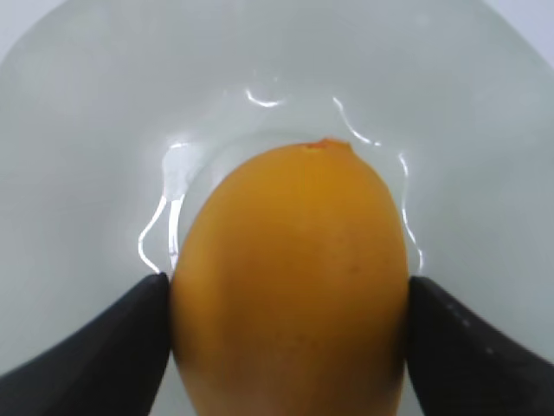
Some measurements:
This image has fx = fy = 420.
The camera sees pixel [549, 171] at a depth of 145mm.
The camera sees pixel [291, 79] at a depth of 174mm.
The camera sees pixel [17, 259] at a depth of 143mm.
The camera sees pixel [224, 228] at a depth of 100mm.
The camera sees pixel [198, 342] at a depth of 102mm.
